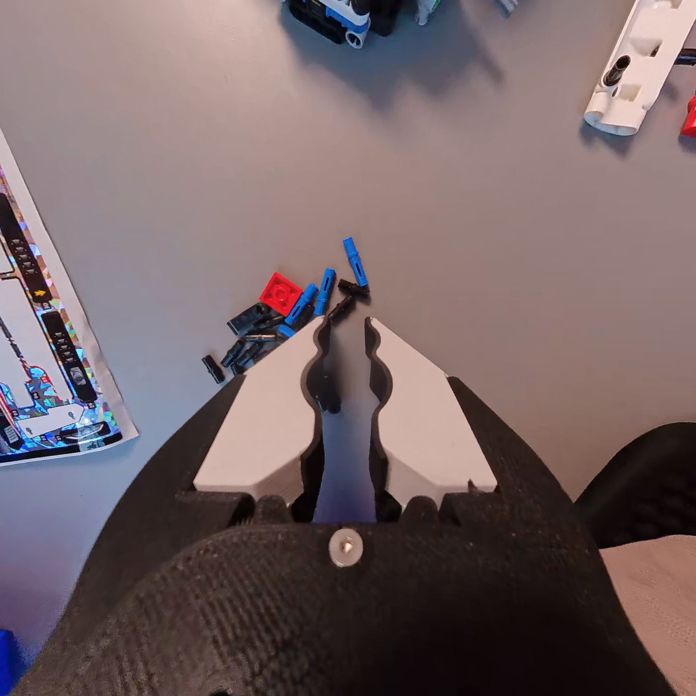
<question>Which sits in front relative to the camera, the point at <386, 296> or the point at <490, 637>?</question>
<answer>Looking at the point at <386, 296> and the point at <490, 637>, what sits nearer the lens is the point at <490, 637>.</answer>
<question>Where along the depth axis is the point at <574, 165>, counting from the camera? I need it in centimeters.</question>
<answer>From the lens, the point at <574, 165> is about 13.8 centimetres away.</answer>
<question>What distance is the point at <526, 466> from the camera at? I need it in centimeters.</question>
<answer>The camera sees the point at <526, 466> at a depth of 6.8 centimetres.</answer>
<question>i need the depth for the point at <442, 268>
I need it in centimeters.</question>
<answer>The distance between the camera and the point at <442, 268> comes out to 14.9 centimetres.</answer>
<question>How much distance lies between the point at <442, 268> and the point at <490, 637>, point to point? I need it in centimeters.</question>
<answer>The point at <442, 268> and the point at <490, 637> sit about 13.8 centimetres from each other.</answer>
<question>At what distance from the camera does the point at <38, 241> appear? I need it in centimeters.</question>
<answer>The camera sees the point at <38, 241> at a depth of 13.7 centimetres.</answer>
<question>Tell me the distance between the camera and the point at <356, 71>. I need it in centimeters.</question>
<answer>The point at <356, 71> has a depth from the camera of 12.4 centimetres.</answer>
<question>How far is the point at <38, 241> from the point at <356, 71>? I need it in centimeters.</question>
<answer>The Euclidean distance from the point at <38, 241> to the point at <356, 71> measures 16.4 centimetres.</answer>
